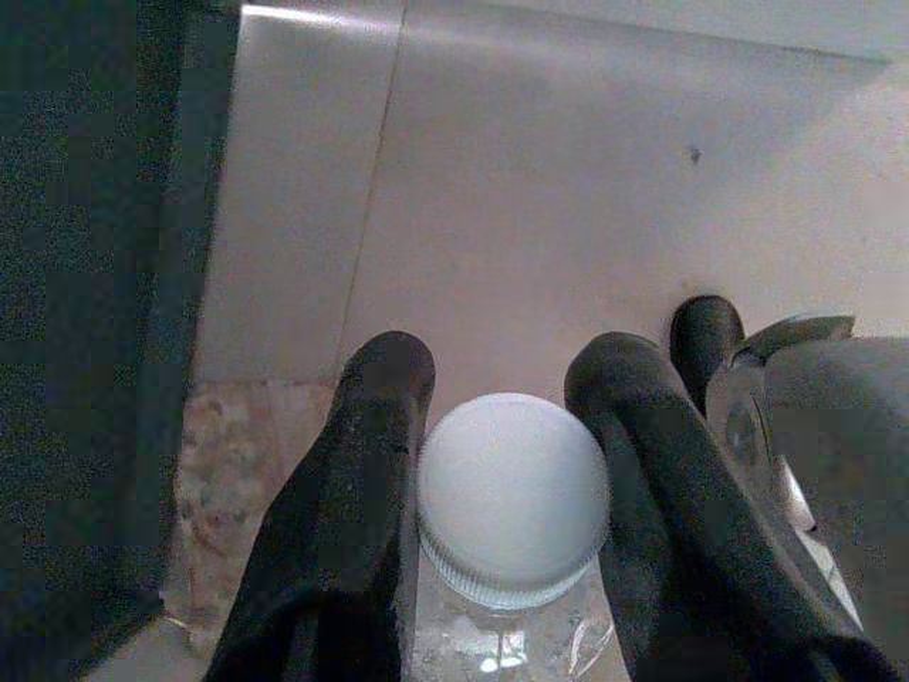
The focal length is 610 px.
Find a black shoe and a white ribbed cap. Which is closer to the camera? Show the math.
Black shoe: at (708, 330), depth ~ 56.9 cm
White ribbed cap: at (513, 498), depth ~ 7.7 cm
Comparison: 7.7 < 56.9
Closer to the camera: white ribbed cap
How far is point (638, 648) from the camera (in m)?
0.07
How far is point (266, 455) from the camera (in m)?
0.70
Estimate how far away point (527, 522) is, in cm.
7.5
